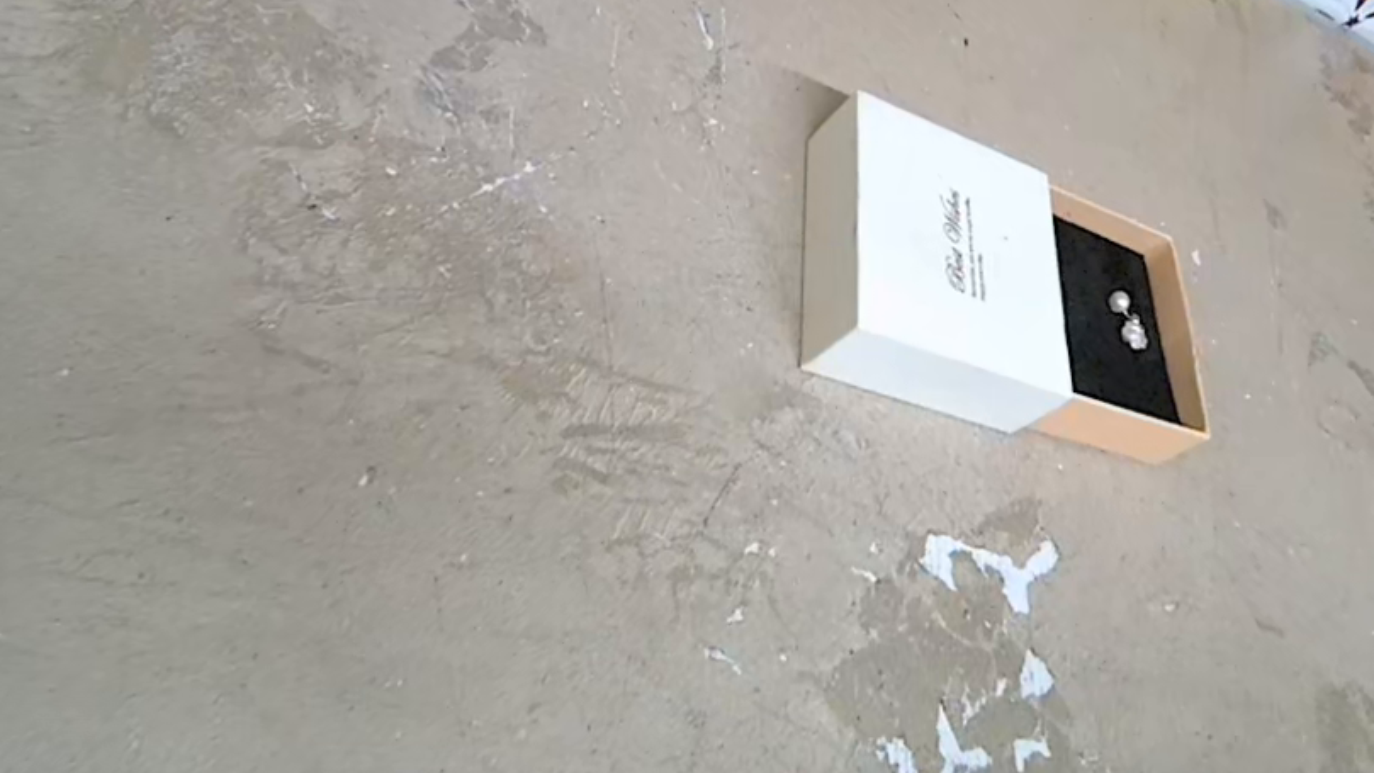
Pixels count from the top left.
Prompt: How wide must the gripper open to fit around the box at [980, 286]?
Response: 9.8 centimeters

